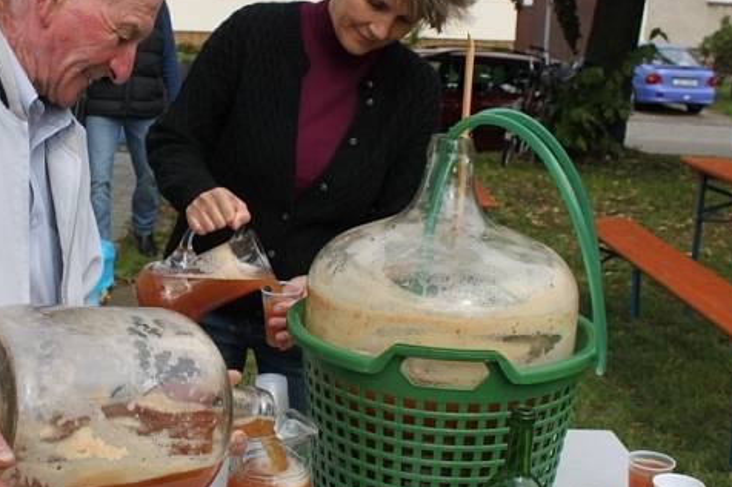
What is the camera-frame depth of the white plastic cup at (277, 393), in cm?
204.3
